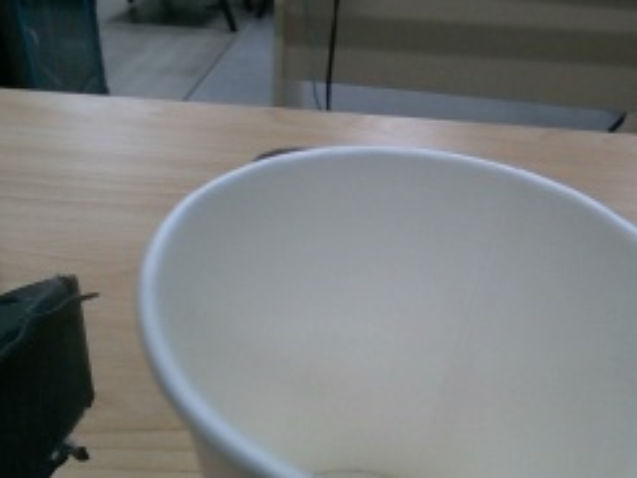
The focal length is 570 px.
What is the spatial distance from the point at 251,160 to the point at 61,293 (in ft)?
0.774

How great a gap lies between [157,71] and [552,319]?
2.584m

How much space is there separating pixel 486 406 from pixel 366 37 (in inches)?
53.63

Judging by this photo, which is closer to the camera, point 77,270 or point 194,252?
point 194,252

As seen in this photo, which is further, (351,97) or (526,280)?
(351,97)

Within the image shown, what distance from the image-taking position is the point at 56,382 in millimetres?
74

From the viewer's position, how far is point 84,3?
1.846 meters

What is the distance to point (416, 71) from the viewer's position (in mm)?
1414

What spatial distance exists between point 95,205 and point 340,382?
177mm

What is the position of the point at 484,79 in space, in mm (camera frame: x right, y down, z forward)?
(410, -393, 1418)

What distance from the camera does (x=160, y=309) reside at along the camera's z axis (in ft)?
0.229

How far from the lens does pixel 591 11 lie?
4.352 ft

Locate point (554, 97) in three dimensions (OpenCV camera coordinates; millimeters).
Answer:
(594, -354, 1437)

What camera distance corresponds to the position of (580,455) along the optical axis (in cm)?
8.9

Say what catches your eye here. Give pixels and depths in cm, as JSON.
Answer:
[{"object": "single white paper cup", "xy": [445, 343], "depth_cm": 12.1}]

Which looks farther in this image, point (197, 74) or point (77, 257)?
point (197, 74)

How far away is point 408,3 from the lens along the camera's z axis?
133.7 cm

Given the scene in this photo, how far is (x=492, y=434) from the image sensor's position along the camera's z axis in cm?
11.8
